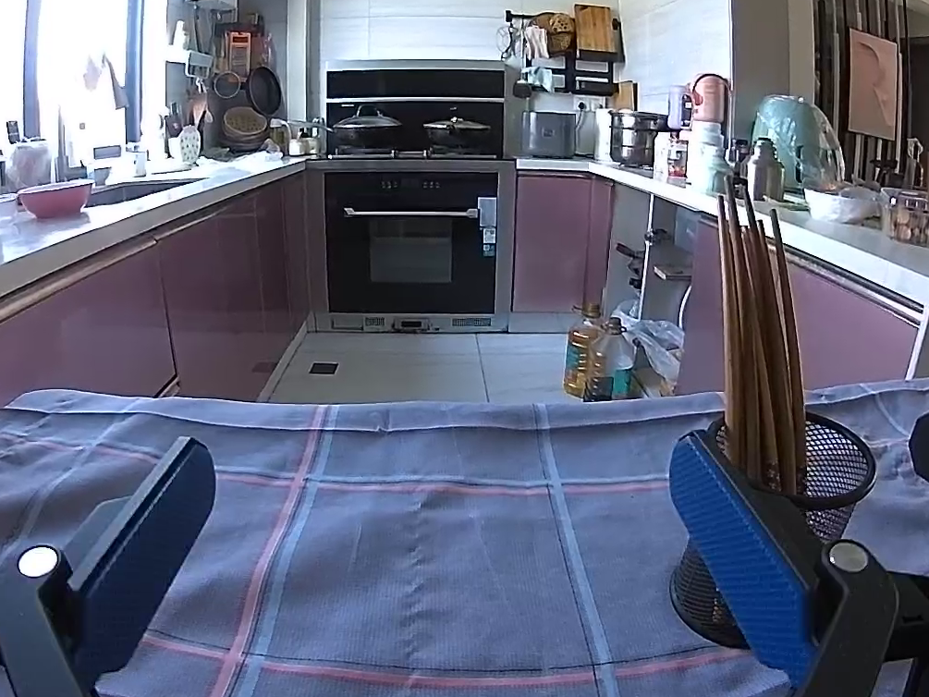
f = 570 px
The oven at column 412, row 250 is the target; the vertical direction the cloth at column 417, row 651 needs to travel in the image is up.
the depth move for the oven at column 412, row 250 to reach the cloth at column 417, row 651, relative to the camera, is closer
